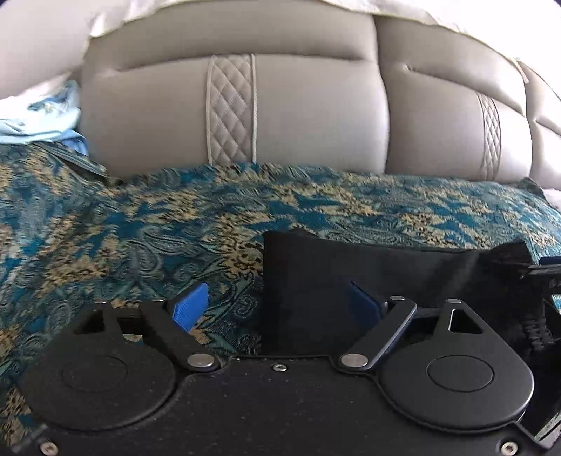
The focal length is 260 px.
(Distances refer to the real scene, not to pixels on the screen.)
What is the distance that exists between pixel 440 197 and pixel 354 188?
0.152m

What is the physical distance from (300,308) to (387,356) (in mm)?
119

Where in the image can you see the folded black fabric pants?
(368, 276)

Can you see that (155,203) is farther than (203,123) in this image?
No

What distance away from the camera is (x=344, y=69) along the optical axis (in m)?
0.459

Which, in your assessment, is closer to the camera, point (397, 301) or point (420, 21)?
point (397, 301)

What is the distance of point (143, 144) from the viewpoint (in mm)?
429

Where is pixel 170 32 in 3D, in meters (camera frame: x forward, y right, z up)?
(0.390, -0.223, 0.378)

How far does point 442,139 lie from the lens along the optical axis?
50.1 cm

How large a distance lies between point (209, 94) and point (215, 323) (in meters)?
0.391

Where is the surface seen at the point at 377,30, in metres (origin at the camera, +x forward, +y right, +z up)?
(0.468, 0.230, 0.451)

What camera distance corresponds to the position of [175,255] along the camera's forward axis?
9.82 inches

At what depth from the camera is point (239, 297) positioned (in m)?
0.205

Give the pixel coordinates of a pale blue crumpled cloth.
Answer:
(42, 116)

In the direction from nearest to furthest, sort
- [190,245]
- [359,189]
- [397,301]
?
[397,301] < [190,245] < [359,189]

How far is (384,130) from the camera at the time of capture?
495mm

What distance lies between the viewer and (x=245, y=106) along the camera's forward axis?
0.430 metres

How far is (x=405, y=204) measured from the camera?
1.128 feet

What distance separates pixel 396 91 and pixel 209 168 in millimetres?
432

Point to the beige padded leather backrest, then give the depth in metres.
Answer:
(309, 105), 0.451 metres
